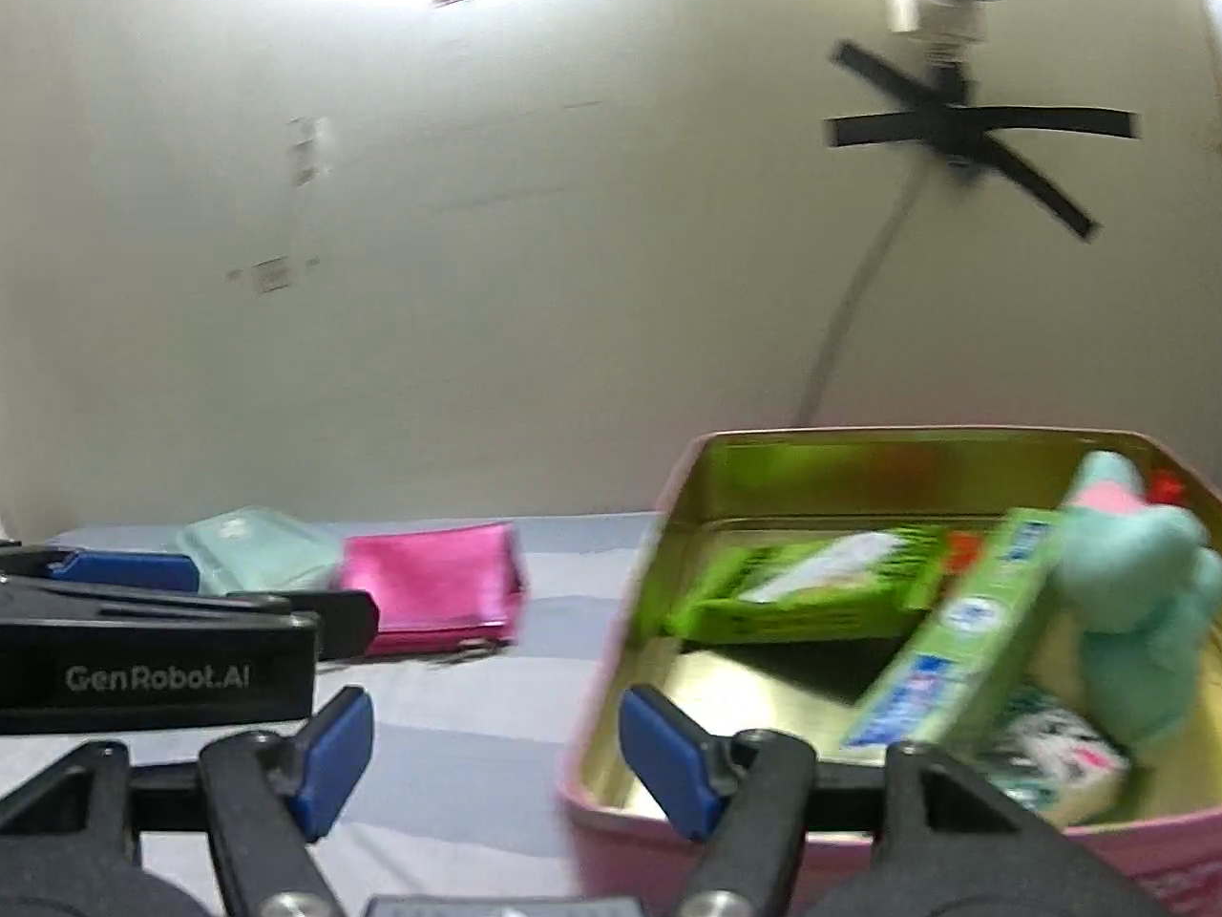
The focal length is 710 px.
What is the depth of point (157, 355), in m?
0.546
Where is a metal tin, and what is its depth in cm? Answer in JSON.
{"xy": [745, 488], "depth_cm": 37.6}
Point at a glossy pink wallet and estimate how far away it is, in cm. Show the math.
Pixel: (448, 592)
Edge pixels: (426, 531), (438, 653)
Apparent size = √((438 - 426)² + (653 - 531)²) = 123 px
Real size ≈ 6.4 cm
Distance = focal length · real size / apparent size = 710 · 6.4 / 123 = 36.9 cm
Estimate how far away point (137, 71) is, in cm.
42.2
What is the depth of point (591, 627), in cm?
35.9
